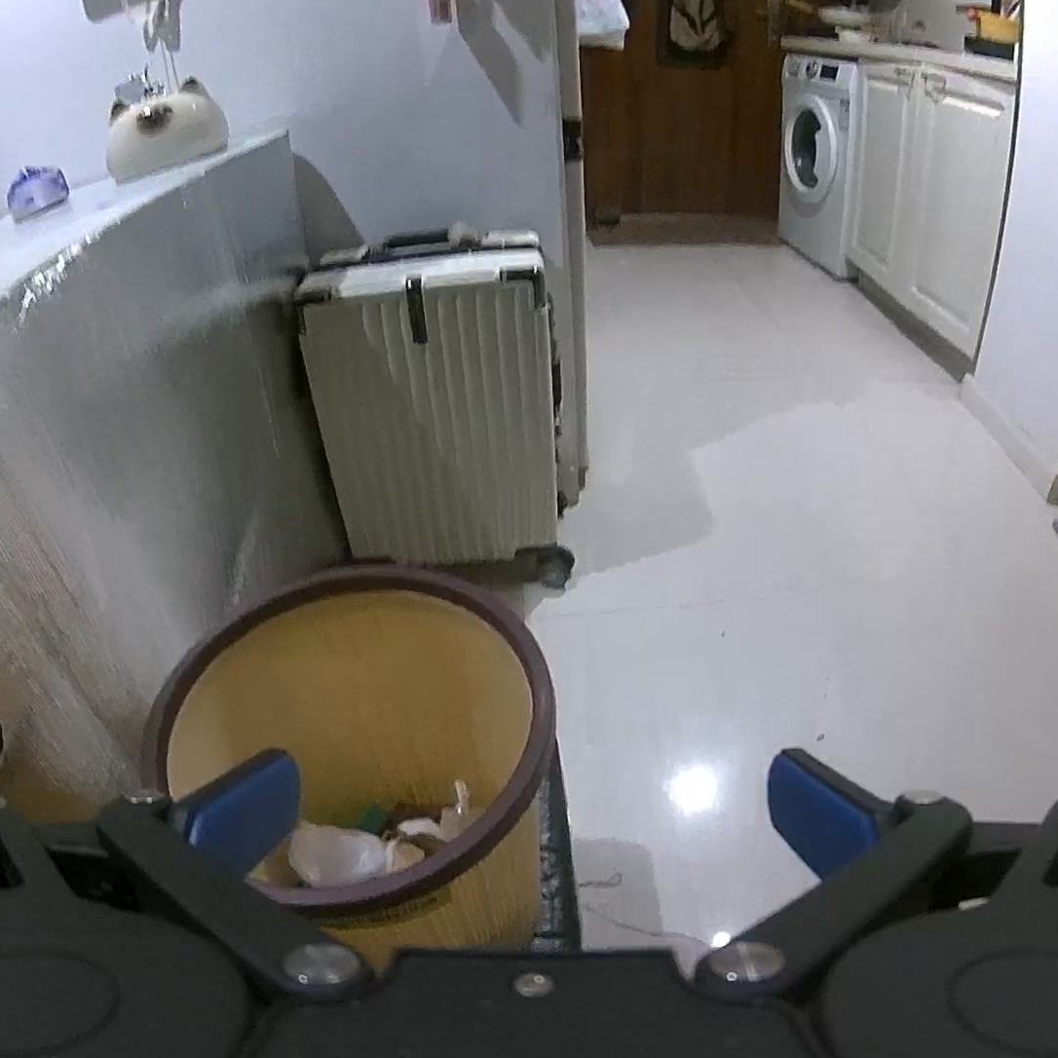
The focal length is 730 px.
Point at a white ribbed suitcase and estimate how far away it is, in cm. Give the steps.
Pixel: (436, 417)
Opposite edges: (318, 423), (555, 389)
Size in the image = √((555 − 318)² + (423 − 389)²) = 239 px
Actual size ≈ 34.3 cm
Distance = focal length × actual size ÷ size in the image = 730 × 34.3 ÷ 239 = 104.8 cm
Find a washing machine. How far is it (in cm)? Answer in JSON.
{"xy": [816, 164], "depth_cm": 217.2}
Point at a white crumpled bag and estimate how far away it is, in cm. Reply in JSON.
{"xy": [339, 855], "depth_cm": 50.2}
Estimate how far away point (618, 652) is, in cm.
108.9
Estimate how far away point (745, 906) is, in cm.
77.3
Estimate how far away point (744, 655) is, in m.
1.065
